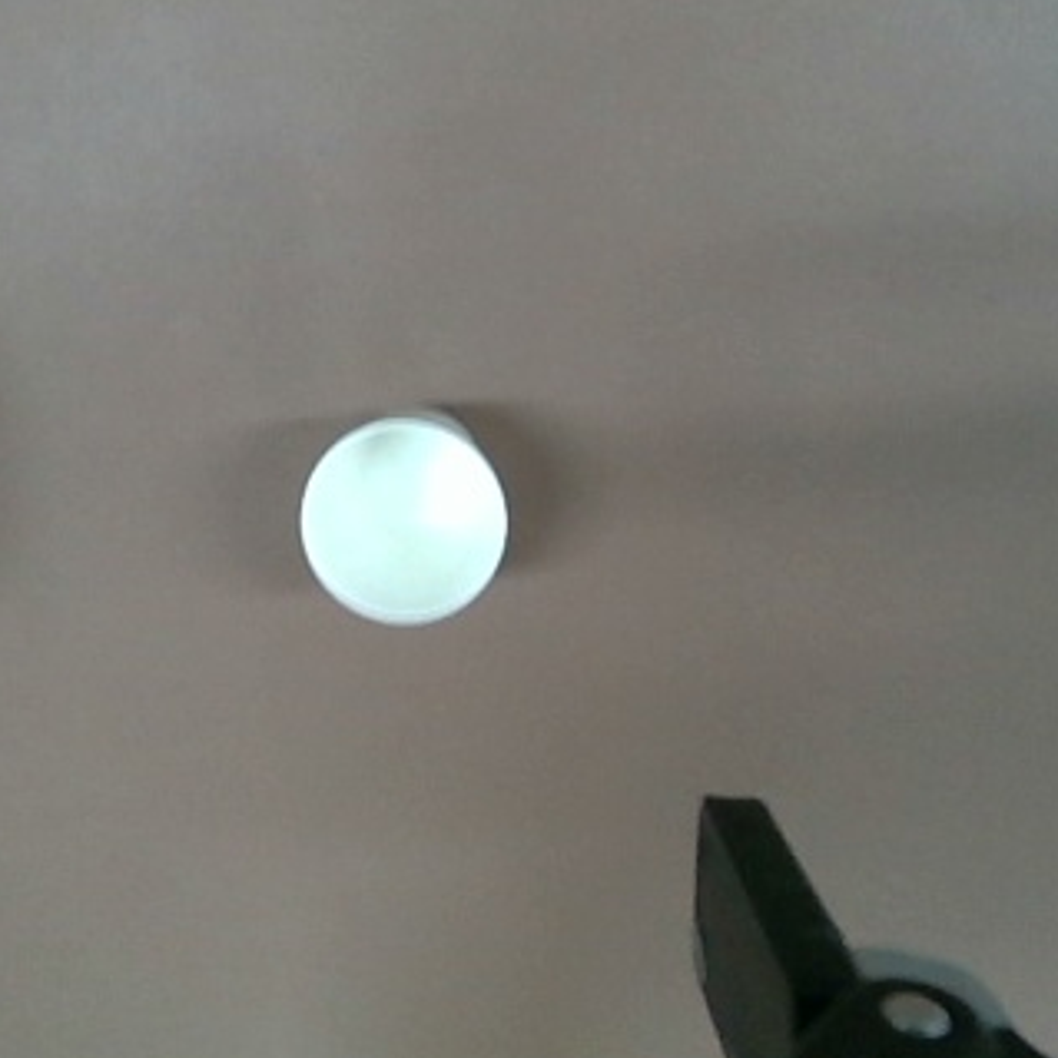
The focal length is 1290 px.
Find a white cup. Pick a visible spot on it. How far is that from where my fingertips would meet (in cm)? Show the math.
Where the fingertips would meet: at (317, 865), depth ≈ 16.4 cm
White cup: at (406, 505), depth ≈ 49.6 cm
Forward = object depth - fingertip depth = 49.6 - 16.4 = 33.2 cm
Right of the fingertips ≈ 1.3 cm
Down from the fingertips ≈ -1.4 cm
Distance = sqrt(forward^2 + right^2 + down^2) = sqrt(33.2^2 + 1.3^2 + (-1.4)^2) = 33.3 cm
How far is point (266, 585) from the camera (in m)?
0.576
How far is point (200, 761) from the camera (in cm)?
59.2
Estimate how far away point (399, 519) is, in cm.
49.6
